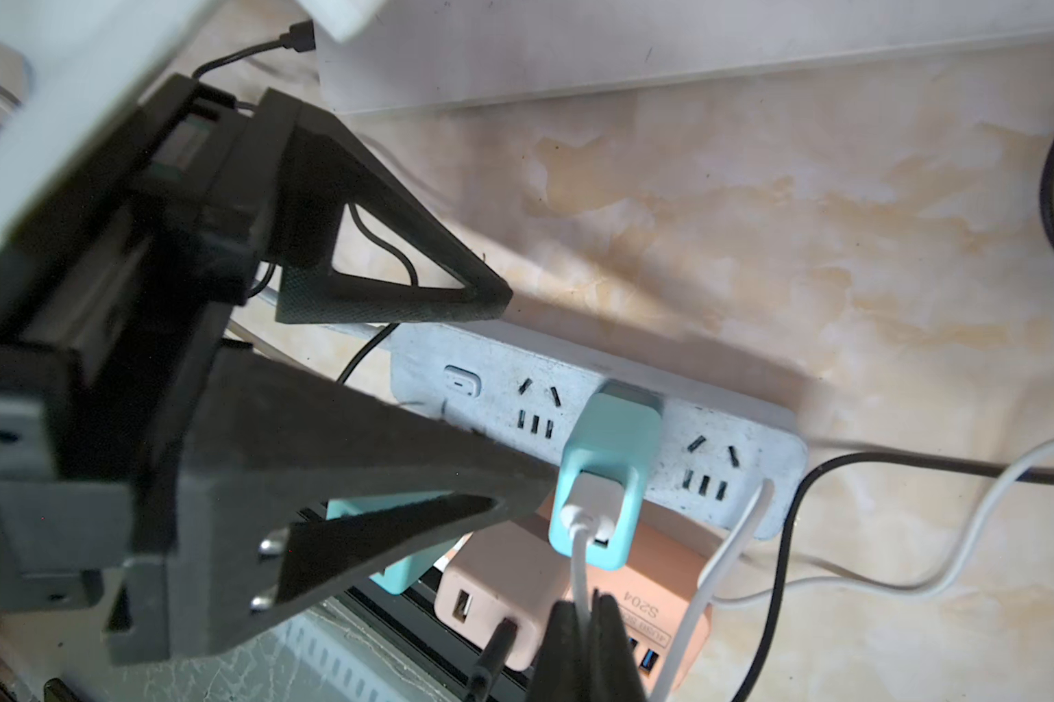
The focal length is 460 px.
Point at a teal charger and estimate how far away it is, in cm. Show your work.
Pixel: (614, 442)
Edge pixels: (561, 462), (646, 486)
Span in the image = √((646 - 561)² + (486 - 462)²) = 88 px
Real span ≈ 2.7 cm
Distance from the camera = focal length · real span / span in the image = 460 · 2.7 / 88 = 14.1 cm
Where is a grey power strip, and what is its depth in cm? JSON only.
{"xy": [499, 379], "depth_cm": 19.5}
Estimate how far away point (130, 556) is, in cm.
7.6
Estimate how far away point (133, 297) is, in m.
0.086
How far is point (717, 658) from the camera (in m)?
0.222
